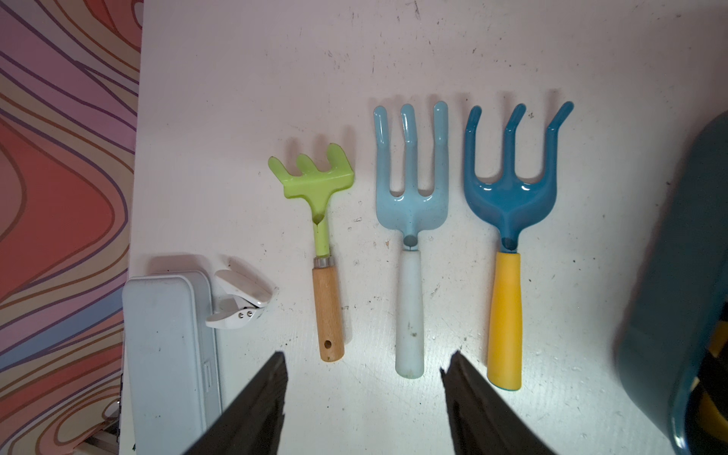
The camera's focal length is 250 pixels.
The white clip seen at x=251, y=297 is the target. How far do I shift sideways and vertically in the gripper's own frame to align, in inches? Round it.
left by 4 in, then down by 3 in
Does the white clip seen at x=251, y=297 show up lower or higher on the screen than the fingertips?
higher
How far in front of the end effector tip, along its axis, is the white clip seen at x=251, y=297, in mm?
approx. 126 mm
